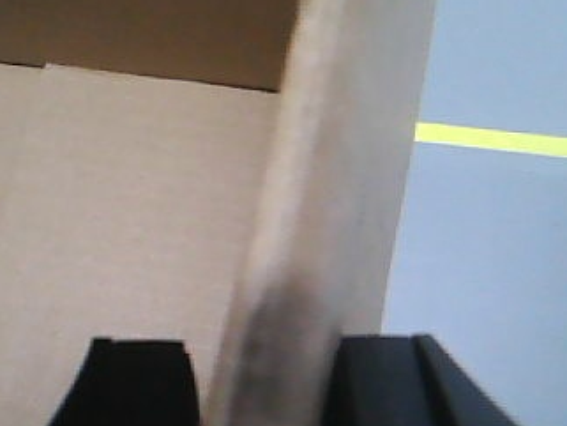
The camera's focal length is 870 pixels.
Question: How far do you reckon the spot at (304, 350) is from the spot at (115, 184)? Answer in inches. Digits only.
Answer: 9.3

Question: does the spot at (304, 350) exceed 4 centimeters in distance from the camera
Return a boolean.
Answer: True

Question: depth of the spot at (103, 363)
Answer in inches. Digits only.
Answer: 4.1

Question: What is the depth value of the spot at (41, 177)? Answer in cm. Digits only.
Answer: 34.5

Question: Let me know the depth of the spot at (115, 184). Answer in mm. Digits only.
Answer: 317

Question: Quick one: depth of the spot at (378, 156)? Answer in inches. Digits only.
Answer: 5.4

